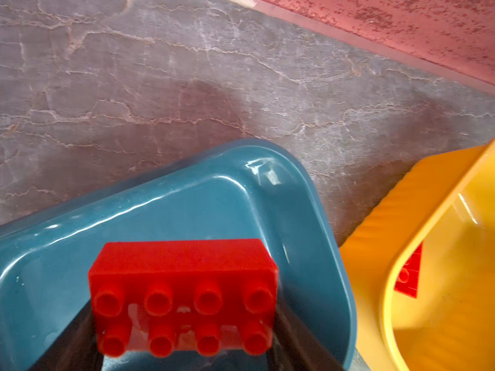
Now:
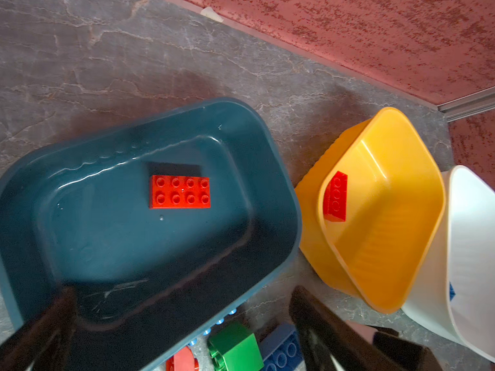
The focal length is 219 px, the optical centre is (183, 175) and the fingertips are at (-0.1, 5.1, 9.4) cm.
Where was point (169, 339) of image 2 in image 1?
out of view
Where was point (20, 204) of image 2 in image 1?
out of view
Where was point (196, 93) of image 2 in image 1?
[211, 114]
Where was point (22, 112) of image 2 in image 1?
out of view
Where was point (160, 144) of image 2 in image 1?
[157, 193]
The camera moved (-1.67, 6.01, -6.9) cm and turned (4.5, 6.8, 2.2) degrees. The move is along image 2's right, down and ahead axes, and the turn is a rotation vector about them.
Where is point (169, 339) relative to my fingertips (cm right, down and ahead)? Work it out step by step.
In image 1: out of view, so can't triangulate
Depth by eye ≈ 16.7 cm
Right of the camera ≈ -1.1 cm
Down from the camera ≈ 11.7 cm
Offset = (right, down, depth) - fingertips = (-1.1, 11.7, 16.7) - (-0.1, 5.1, 9.4) = (-1.0, 6.6, 7.3) cm
Between the fingers? no
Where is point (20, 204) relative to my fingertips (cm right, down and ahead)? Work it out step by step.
In image 1: out of view, so can't triangulate
Depth by eye ≈ 16.8 cm
Right of the camera = (x - centre x) * depth / focal length = (20 - 183) * 16.8 / 219 = -12.5 cm
Down from the camera = (y - centre y) * depth / focal length = (204 - 175) * 16.8 / 219 = 2.2 cm
Offset = (right, down, depth) - fingertips = (-12.5, 2.2, 16.8) - (-0.1, 5.1, 9.4) = (-12.4, -2.9, 7.4) cm
Between the fingers? no
